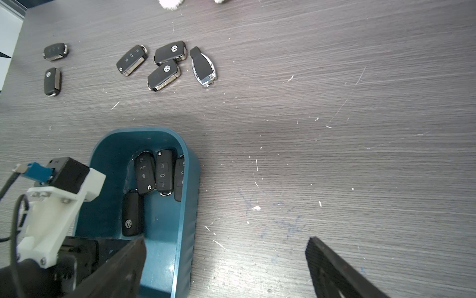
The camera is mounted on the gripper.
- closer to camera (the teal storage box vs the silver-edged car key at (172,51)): teal storage box
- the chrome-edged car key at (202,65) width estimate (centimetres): 3.5
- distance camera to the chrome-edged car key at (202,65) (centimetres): 29.1
